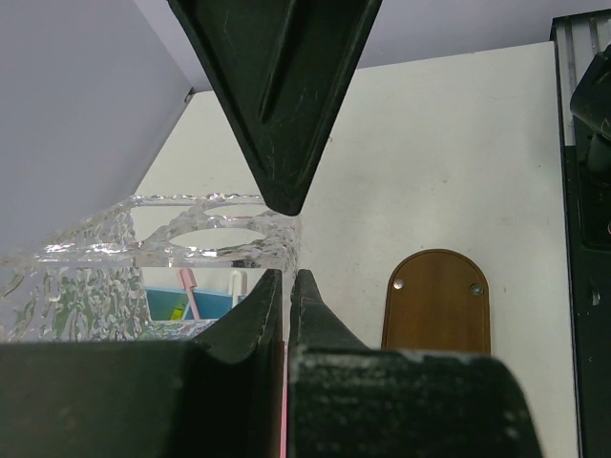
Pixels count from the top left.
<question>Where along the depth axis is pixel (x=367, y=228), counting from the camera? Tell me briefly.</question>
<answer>From the viewpoint of this photo, pixel (x=367, y=228) is 49.5cm away.</answer>
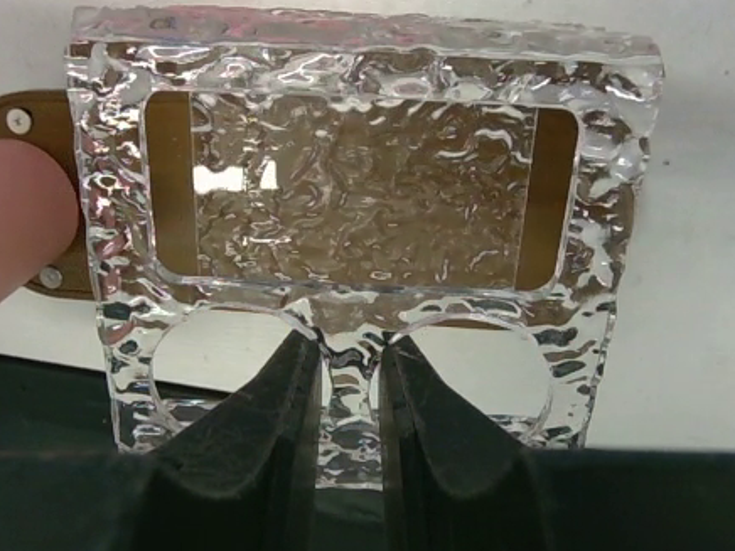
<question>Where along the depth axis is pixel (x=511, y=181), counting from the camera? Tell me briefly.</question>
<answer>From the viewpoint of this photo, pixel (x=511, y=181) is 11.7cm away.</answer>
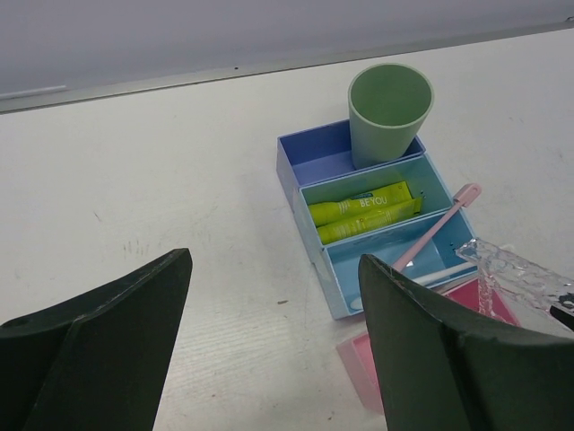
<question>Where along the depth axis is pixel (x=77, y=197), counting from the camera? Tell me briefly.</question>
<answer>From the viewpoint of this photo, pixel (x=77, y=197) is 45.2cm away.</answer>
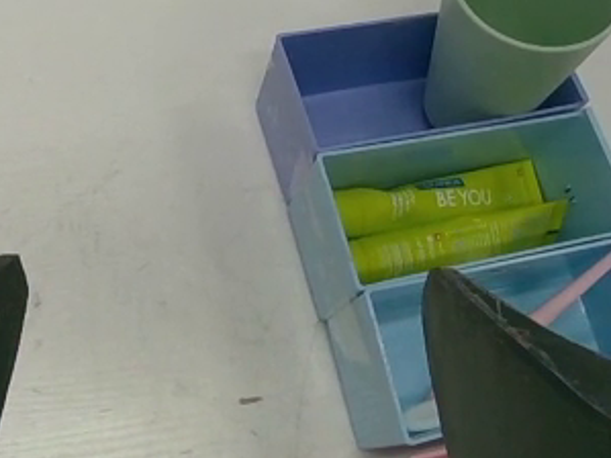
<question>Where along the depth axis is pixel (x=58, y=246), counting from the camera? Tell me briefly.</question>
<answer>From the viewpoint of this photo, pixel (x=58, y=246) is 43.4cm away.</answer>
